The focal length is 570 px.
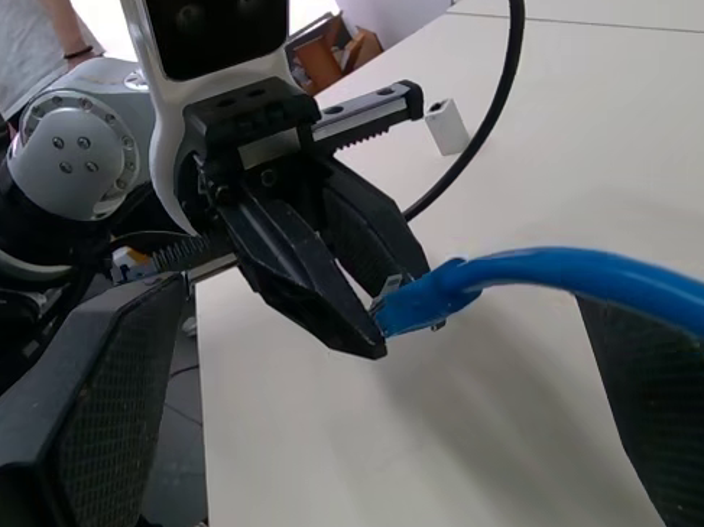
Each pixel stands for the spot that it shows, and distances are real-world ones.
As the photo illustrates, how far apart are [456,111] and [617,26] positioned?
0.159 meters

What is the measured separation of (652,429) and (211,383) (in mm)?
273

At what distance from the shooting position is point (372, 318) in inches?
4.87

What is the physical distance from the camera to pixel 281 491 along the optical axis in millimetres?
248

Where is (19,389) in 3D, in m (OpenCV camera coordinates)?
(-0.037, 0.014, 0.062)

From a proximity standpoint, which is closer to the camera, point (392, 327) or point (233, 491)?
point (392, 327)

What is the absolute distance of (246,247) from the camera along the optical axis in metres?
0.146

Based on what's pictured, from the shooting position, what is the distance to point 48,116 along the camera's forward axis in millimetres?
229

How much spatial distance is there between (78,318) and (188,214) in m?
0.117

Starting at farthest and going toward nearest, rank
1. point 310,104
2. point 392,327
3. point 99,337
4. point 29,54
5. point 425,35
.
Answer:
point 29,54 > point 425,35 > point 310,104 > point 392,327 > point 99,337

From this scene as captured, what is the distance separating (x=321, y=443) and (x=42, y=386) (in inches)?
8.20

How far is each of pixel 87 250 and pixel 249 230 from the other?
18.0 centimetres

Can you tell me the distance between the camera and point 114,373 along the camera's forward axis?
2.70 inches

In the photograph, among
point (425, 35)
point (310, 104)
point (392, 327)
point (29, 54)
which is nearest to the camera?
point (392, 327)

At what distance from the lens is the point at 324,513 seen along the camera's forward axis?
22.9 centimetres

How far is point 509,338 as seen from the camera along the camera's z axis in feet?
0.829

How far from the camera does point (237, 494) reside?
0.848ft

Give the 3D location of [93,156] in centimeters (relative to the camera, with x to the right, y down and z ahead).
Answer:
(-11.4, -4.7, 24.3)

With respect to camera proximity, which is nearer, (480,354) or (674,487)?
(674,487)

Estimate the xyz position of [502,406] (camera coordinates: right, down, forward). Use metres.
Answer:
(0.058, 0.055, 0.228)

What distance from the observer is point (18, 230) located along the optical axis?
0.879ft

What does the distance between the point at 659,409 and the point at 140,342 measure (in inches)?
2.76
